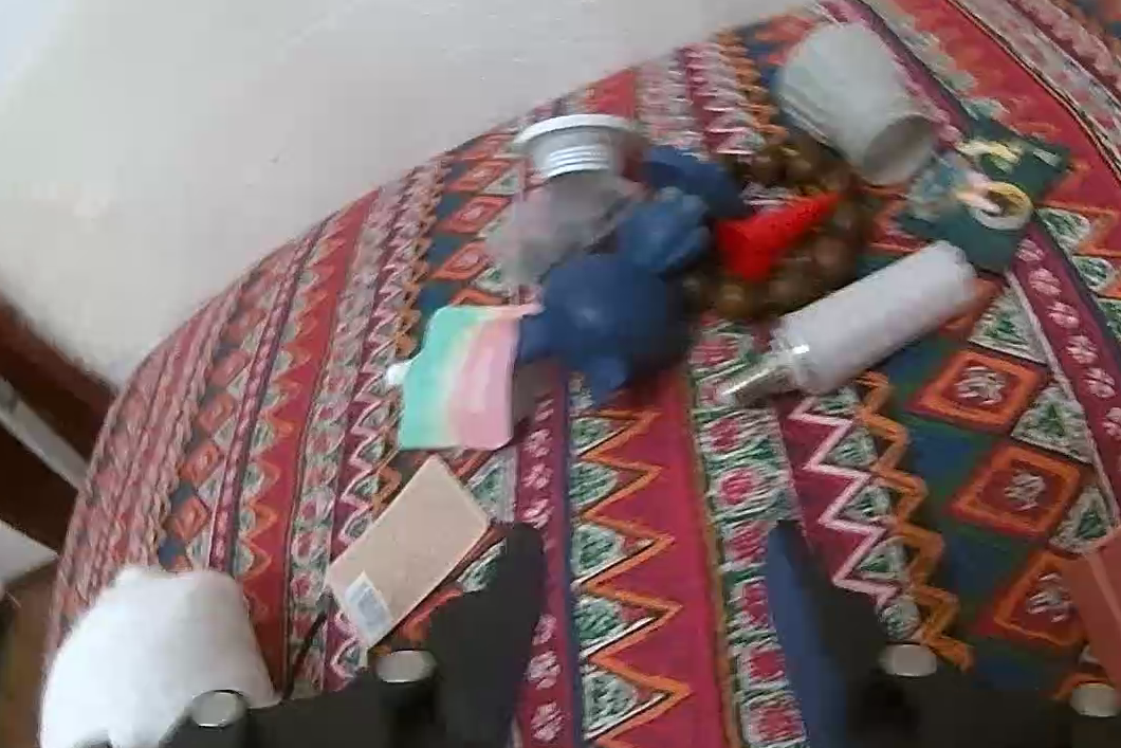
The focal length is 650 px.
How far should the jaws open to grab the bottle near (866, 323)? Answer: Looks like 0.030 m.
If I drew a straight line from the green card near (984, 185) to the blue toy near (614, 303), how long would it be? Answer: 0.169 m or so.
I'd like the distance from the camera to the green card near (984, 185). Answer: Its depth is about 0.250 m.
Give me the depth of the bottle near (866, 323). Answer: Its depth is about 0.219 m.
